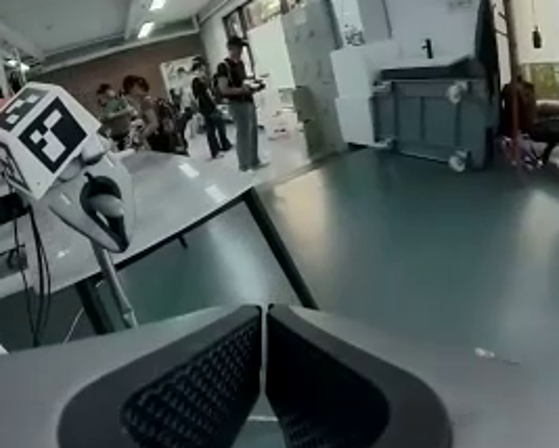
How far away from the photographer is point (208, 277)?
1763 mm

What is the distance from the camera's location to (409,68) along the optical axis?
88.20 inches

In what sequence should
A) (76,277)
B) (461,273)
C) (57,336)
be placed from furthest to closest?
(57,336) > (461,273) > (76,277)

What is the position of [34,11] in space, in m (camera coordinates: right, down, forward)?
(-3.071, -2.483, 2.727)

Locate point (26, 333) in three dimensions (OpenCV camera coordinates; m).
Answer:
(-1.446, 0.704, 1.557)

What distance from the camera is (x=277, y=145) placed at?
13.238ft

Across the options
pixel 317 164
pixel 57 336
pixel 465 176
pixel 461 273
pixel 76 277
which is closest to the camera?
pixel 76 277

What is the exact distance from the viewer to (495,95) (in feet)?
6.234

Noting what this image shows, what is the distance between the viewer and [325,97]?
3.219 meters

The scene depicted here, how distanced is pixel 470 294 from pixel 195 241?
1642 mm

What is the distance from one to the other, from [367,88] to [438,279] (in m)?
1.950

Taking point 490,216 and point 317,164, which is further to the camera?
point 317,164

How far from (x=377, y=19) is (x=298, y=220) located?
2052mm

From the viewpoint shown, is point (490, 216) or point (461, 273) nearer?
point (461, 273)

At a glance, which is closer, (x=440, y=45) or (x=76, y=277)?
(x=76, y=277)

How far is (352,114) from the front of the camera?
293.7 cm

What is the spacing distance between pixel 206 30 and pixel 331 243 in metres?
4.576

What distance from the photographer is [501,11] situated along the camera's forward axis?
1.670 m

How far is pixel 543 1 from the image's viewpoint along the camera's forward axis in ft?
4.642

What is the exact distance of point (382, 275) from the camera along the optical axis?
1453 millimetres

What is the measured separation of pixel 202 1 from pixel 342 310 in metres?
5.094

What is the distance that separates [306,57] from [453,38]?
5.258 ft

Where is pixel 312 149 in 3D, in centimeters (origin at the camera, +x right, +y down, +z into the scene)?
(38.7, -83.9, 353.2)
